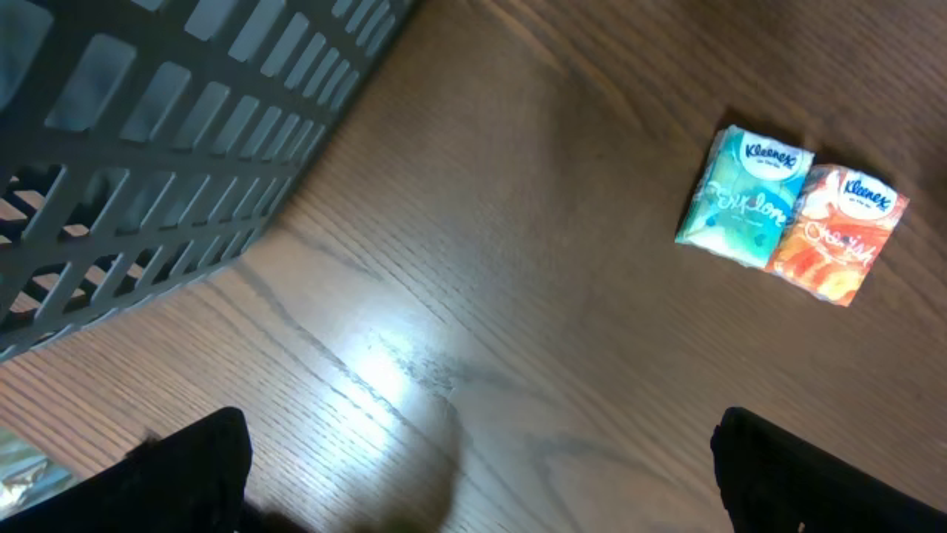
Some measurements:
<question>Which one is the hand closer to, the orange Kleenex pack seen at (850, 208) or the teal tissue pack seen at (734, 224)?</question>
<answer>the teal tissue pack</answer>
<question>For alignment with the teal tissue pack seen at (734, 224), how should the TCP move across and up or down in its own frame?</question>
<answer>right 15.3 cm, then down 2.9 cm</answer>
